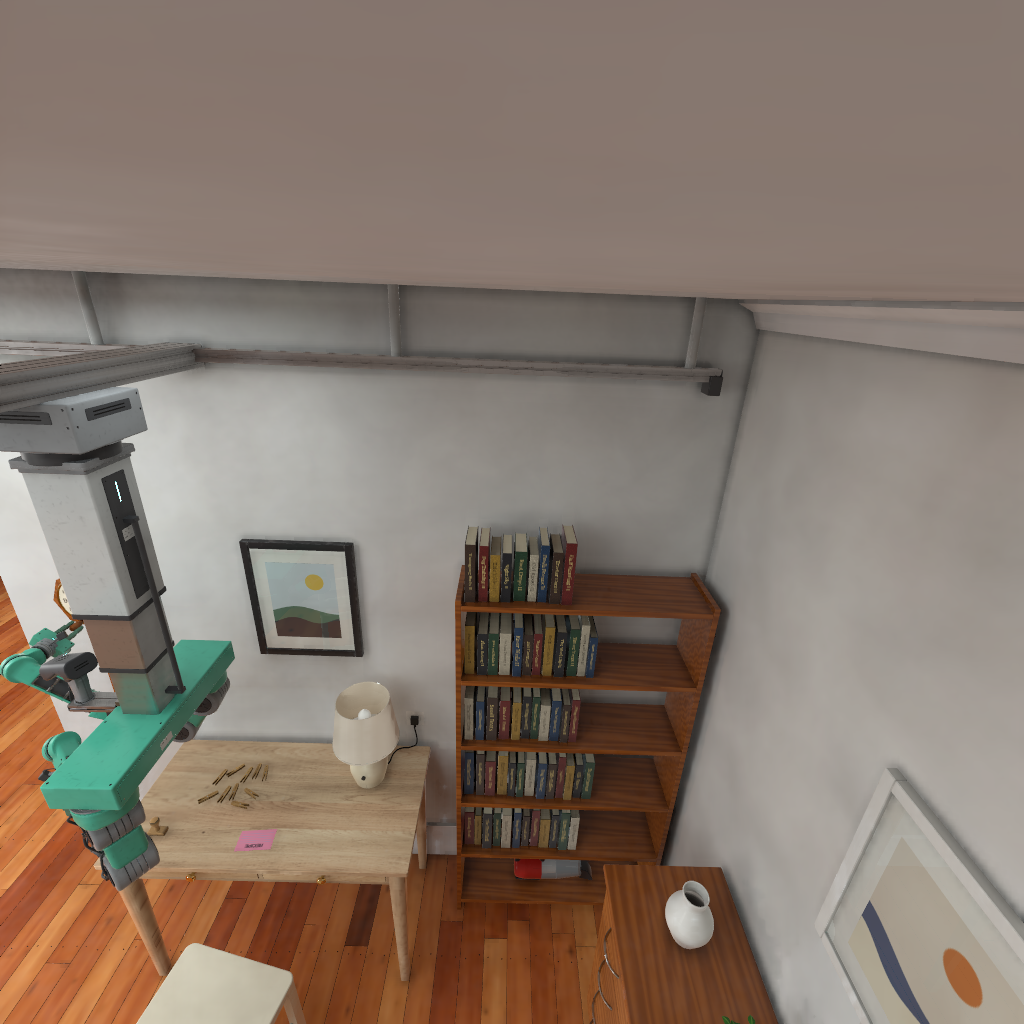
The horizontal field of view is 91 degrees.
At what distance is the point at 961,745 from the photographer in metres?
0.86

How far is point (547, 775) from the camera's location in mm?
2069

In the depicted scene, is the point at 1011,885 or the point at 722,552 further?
the point at 722,552

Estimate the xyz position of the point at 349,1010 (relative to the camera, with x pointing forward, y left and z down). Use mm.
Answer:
(2015, 649, 1992)

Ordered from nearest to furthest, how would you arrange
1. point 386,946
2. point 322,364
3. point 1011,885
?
point 1011,885 < point 322,364 < point 386,946

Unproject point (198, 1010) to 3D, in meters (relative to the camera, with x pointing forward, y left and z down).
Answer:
(1.654, 1.028, 1.635)

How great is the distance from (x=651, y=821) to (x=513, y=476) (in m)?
1.75

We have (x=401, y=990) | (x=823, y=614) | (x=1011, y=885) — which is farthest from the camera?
(x=401, y=990)

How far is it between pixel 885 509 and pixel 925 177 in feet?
3.94

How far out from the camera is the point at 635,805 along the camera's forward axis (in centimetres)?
209.9

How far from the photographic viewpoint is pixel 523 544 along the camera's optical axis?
1.73 meters

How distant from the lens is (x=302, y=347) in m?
1.63

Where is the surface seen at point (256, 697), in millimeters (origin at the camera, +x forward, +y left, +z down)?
(2205, 1117, 811)

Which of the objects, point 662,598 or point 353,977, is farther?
point 353,977

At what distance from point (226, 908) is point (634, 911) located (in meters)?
1.95

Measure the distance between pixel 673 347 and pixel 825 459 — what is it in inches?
23.91

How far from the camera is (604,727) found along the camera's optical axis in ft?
6.77

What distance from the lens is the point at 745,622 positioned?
163.6 cm

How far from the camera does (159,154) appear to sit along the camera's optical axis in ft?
0.30

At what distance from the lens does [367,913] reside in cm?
233.1

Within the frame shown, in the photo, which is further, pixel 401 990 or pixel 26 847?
pixel 26 847

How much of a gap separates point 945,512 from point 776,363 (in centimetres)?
74.1

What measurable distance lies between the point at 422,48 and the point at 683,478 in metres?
1.87
